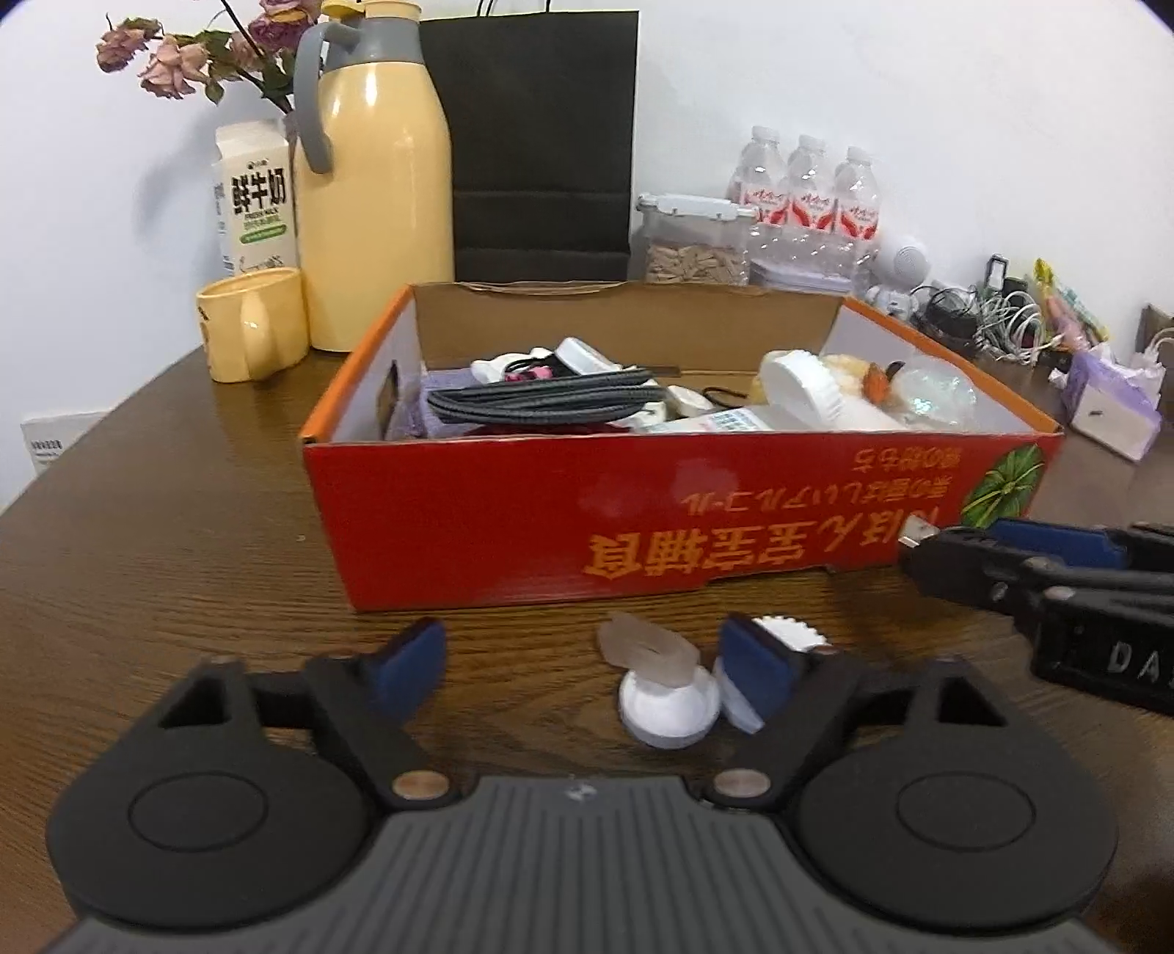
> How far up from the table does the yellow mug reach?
3.0 inches.
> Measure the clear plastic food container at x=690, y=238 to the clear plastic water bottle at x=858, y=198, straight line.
10.4 inches.
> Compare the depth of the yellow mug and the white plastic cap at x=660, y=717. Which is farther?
The yellow mug.
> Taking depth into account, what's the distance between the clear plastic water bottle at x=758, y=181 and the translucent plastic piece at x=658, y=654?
23.6 inches.
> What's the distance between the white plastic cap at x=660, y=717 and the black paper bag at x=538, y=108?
21.1 inches.
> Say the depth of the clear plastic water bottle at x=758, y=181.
21.8 inches.
